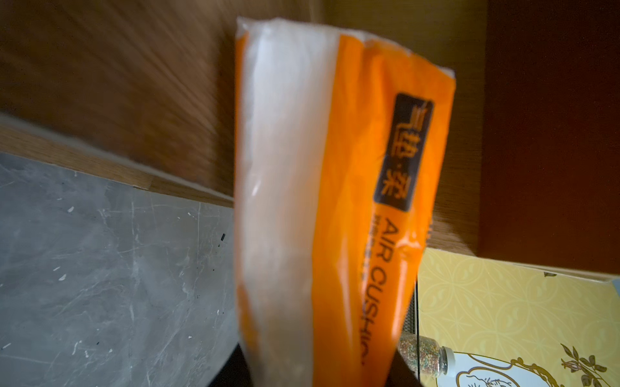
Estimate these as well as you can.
Is the distance from the camera to pixel 464,173 smaller than the distance from the camera to pixel 481,345?

yes

Need to know the nearer one: pixel 466,237 or pixel 535,197.

pixel 535,197

What is the distance between pixel 532,191 and pixel 464,173, measured point to point in mm? Digits only.

51

